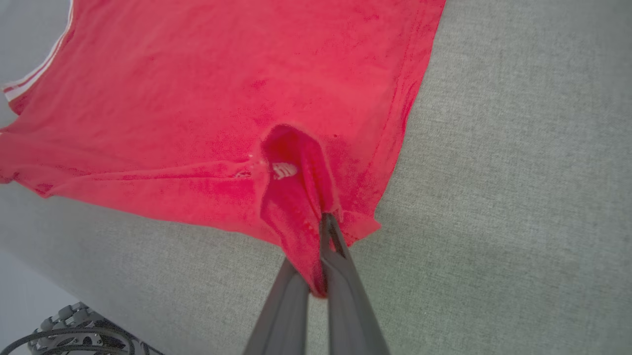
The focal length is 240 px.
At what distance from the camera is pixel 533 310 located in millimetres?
126

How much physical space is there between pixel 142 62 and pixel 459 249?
29.1 centimetres

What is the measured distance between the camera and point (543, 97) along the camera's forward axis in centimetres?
14.8

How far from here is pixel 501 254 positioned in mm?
134

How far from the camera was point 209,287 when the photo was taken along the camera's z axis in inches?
6.64

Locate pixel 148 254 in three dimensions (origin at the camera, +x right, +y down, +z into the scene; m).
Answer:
(-0.129, 0.058, 0.184)

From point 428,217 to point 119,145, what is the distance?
246 millimetres

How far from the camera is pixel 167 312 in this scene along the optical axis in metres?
0.175

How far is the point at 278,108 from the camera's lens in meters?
0.174

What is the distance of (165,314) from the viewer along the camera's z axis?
0.576ft

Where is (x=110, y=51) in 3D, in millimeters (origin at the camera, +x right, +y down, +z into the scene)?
(-204, -127, 231)

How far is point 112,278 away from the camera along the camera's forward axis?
0.617 feet

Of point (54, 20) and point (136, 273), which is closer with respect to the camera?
point (136, 273)

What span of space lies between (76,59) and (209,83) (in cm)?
18.0

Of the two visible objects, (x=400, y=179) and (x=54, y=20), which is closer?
(x=400, y=179)

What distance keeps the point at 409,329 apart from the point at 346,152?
0.109 metres

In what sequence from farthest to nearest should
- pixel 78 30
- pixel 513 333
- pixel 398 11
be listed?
pixel 78 30 > pixel 398 11 > pixel 513 333

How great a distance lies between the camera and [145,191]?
18.2 cm

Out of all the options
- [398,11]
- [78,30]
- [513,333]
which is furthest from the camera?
[78,30]

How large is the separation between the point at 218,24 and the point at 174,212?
0.159m

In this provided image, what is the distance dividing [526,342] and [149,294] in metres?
0.245

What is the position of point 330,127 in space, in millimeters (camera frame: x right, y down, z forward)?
(9, -33, 158)

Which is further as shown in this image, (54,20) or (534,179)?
(54,20)
